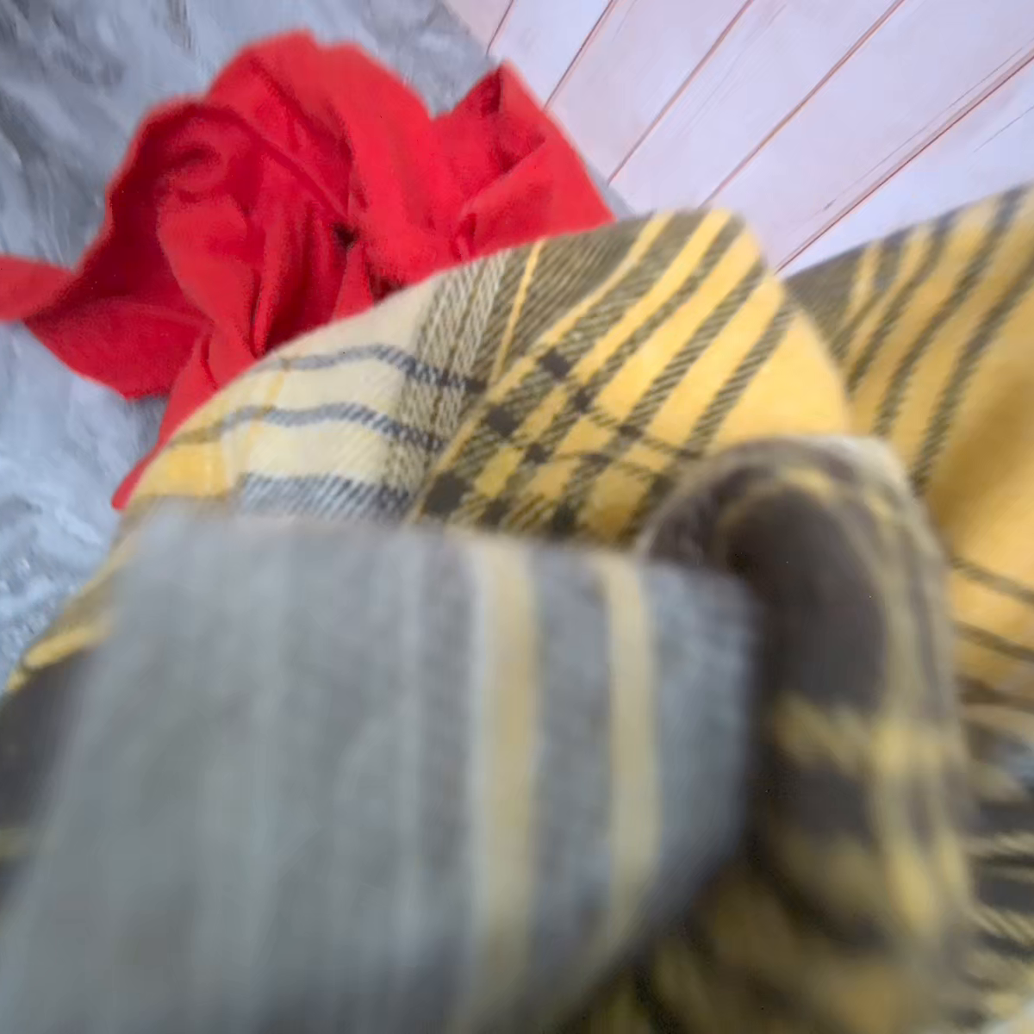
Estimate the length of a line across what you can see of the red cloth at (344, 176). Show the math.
Real size ~ 20.3 cm
Opposite edges: (32, 333), (523, 87)
Apparent size = sqrt((523 - 32)**2 + (333 - 87)**2) = 549 px
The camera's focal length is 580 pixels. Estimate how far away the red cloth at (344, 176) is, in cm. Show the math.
Distance from the camera = focal length * real size / apparent size = 580 * 20.3 / 549 = 21.4 cm
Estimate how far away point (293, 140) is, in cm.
19.7
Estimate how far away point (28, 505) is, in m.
0.206
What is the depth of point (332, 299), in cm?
19.7
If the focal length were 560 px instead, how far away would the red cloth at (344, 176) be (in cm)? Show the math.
Distance from the camera = focal length * real size / apparent size = 560 * 20.3 / 549 = 20.7 cm
